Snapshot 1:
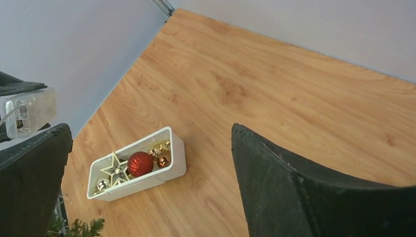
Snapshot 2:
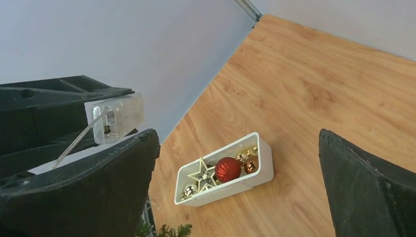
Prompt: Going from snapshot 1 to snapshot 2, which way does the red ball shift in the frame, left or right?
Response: Right.

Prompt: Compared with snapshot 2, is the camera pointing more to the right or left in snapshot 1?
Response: Right.

